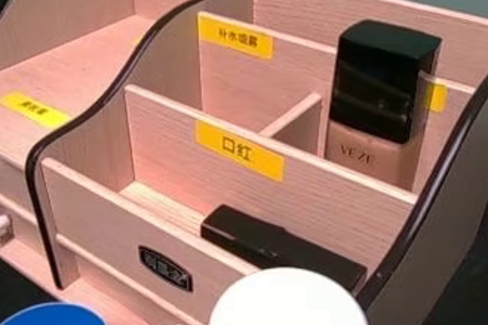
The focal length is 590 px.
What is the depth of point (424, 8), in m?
0.298
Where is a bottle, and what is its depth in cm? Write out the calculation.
Position in the image: (384, 58)
Edges: (333, 94), (425, 111)
Size in the image = √((425 - 333)² + (111 - 94)²) = 94 px
Physical size ≈ 4.0 cm
Depth = focal length · physical size / size in the image = 590 · 4.0 / 94 = 25.1 cm
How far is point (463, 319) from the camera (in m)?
0.309
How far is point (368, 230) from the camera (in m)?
0.240
